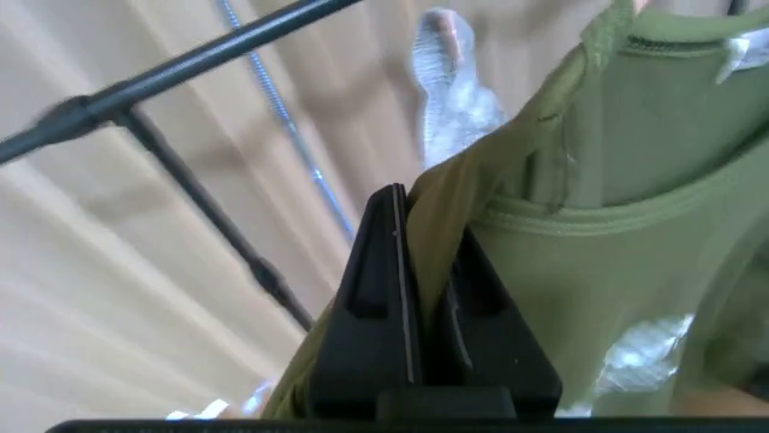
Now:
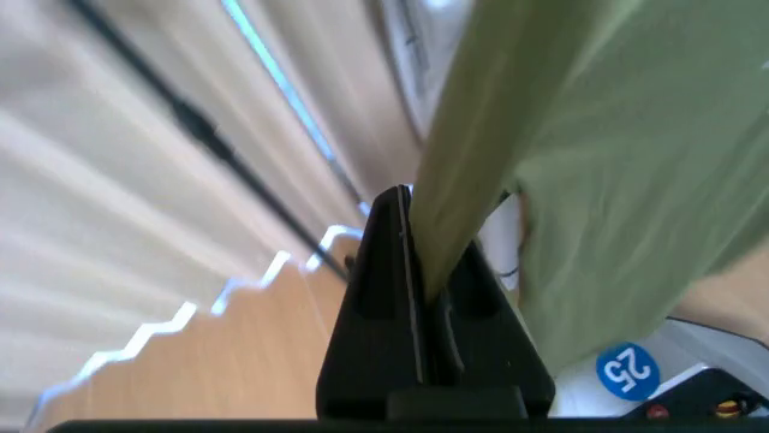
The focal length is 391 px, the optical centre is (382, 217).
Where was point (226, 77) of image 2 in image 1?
[291, 214]
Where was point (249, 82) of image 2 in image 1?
[310, 218]
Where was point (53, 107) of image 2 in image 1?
[149, 230]
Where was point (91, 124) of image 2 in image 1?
[174, 243]
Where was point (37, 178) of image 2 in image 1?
[121, 282]
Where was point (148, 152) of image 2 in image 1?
[214, 266]
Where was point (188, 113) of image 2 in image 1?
[259, 268]
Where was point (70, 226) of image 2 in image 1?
[135, 321]
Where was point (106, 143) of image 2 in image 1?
[182, 258]
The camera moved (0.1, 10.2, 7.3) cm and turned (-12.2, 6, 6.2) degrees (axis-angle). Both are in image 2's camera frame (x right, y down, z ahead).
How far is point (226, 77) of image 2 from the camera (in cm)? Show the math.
Match in image 1: (291, 214)
Lens distortion: small
Without the rotation = (291, 214) rotated by (12.2, -6, -6.2) degrees = (239, 141)
Shift in y = 141 - 77 = 64 px
Pixels from centre = 141 - 217 = -76 px
Depth = (focal length · move down - pixels from centre · move ahead) / shift = (391 · 10.2 - (-76) · 7.3) / 64 = (3988.2 - (-554.8)) / 64 = 4543 / 64 = 71.0 cm
